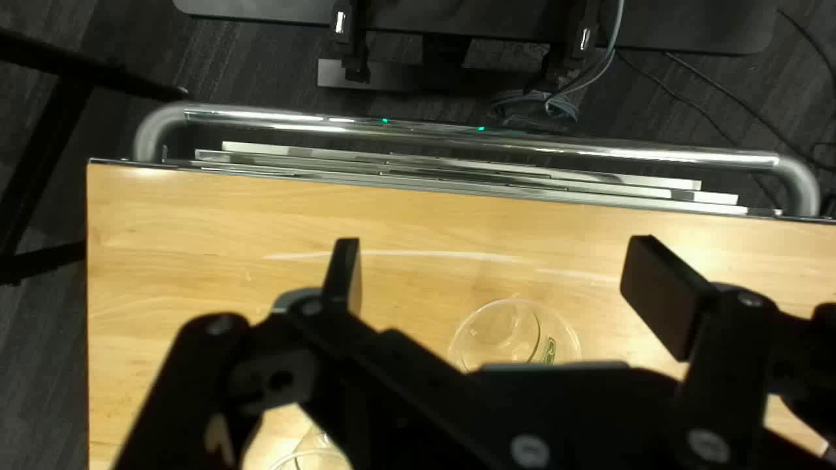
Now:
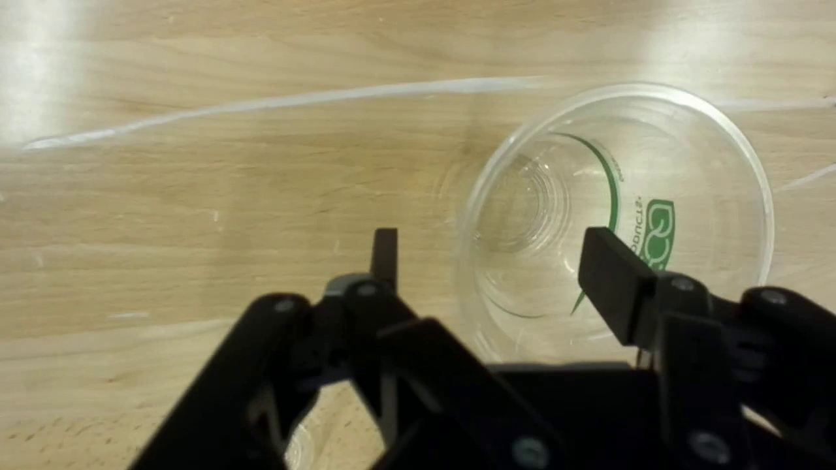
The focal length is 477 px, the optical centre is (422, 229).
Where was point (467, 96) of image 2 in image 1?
[477, 261]
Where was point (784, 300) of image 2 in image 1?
on the gripper
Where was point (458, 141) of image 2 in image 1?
[469, 283]
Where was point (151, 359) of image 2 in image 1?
hidden
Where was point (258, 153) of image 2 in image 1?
[368, 275]
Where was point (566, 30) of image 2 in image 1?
[533, 235]
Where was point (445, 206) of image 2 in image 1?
[458, 315]
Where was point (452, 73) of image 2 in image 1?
[471, 249]
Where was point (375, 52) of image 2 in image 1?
[433, 235]
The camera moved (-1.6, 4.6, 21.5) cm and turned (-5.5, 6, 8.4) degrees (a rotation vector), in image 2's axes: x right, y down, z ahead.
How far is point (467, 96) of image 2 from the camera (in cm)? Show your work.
Same point in image 1: (477, 261)
Lens distortion: small
Without the rotation = (477, 261) rotated by (5.5, -6, -8.4) degrees = (428, 211)
Shift in y = 211 − 96 = 115 px
Pixels from centre = 211 − 229 = -18 px
Depth = (focal length × move down − pixels from centre × move ahead) ÷ shift = (477 × 4.6 − (-18) × 21.5) ÷ 115 = (2194.2 − (-387)) ÷ 115 = 2581.2 ÷ 115 = 22.4 cm
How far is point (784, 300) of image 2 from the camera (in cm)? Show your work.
Same point in image 1: it moves with the camera, so can't triangulate
Estimated depth ≈ 11.7 cm
